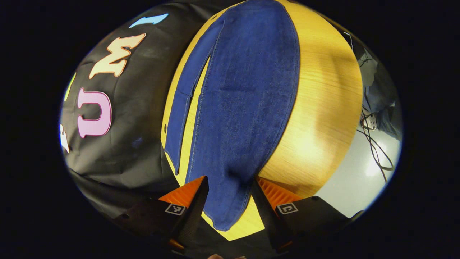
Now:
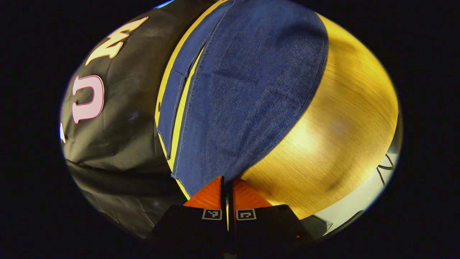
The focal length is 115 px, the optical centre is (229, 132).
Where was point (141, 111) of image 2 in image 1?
[146, 135]
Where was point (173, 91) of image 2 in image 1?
[180, 111]
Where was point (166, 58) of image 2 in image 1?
[169, 81]
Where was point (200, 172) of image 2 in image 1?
[211, 179]
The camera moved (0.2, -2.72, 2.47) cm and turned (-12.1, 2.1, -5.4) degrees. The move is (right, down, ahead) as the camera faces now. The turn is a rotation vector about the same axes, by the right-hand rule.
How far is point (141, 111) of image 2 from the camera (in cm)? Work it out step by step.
In image 1: (146, 135)
Lens distortion: too large to triangulate
Depth by eye ≈ 52.8 cm
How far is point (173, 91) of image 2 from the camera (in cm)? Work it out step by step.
In image 1: (180, 111)
Lens distortion: too large to triangulate
Depth by eye ≈ 29.0 cm
